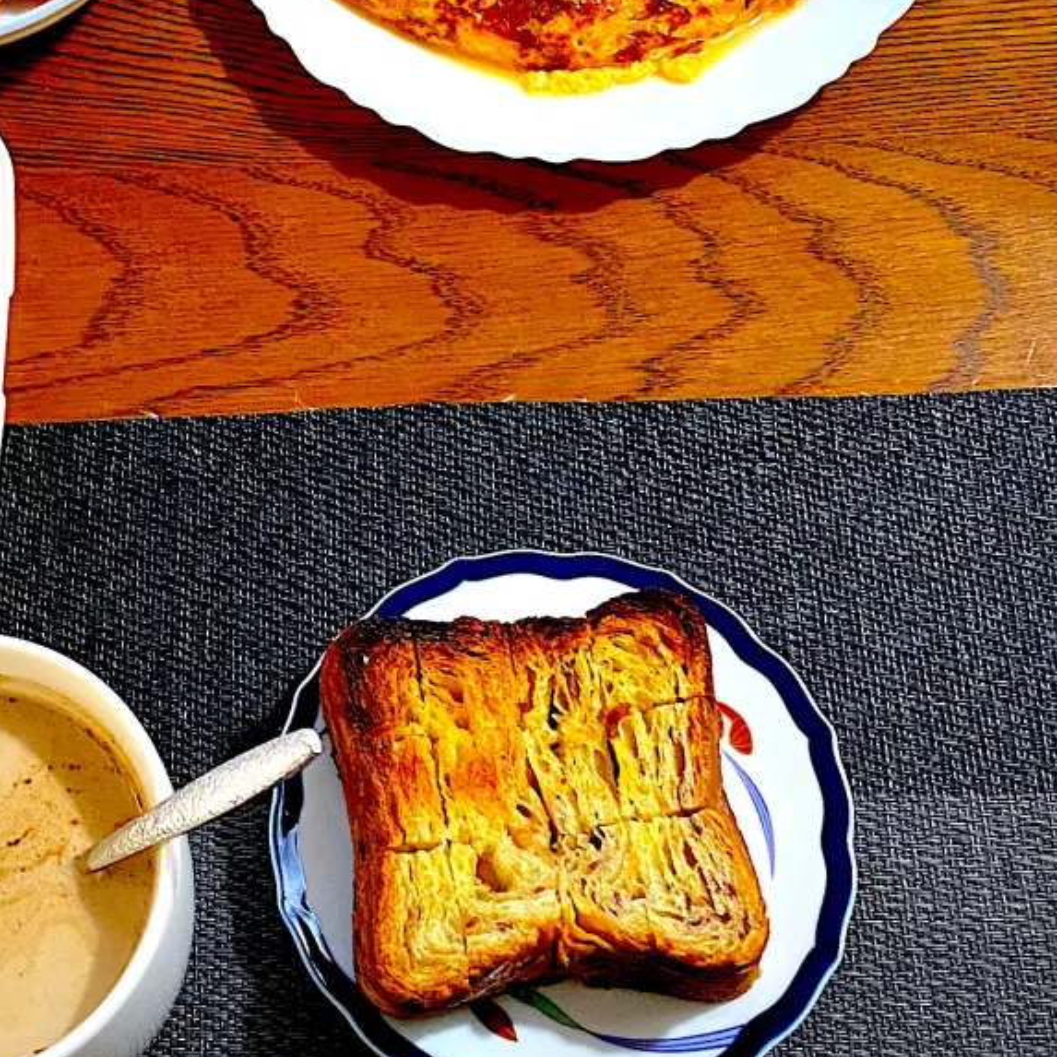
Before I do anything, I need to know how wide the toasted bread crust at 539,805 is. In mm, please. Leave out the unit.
130
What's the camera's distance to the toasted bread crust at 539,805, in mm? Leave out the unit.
662
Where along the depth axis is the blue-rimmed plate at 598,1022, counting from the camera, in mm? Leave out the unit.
661
